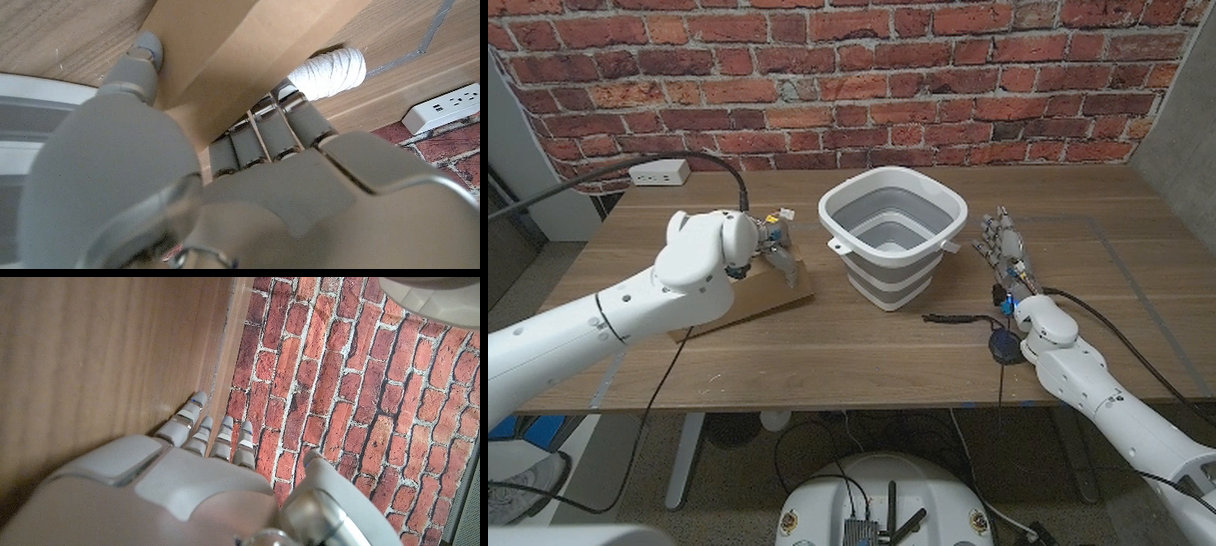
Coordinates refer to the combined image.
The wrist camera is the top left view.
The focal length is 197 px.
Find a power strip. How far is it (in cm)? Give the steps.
Pixel: (446, 107)
Edges: (442, 94), (452, 122)
Size in pixels = sqrt((452 - 442)^2 + (122 - 94)^2) = 30 px
True size: about 6.8 cm
Depth = focal length * true size / size in pixels = 197 * 6.8 / 30 = 44.7 cm
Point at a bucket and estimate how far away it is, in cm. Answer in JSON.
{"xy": [2, 129], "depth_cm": 15.4}
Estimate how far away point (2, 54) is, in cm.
17.8
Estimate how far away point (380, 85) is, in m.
0.37
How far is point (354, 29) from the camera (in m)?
0.25
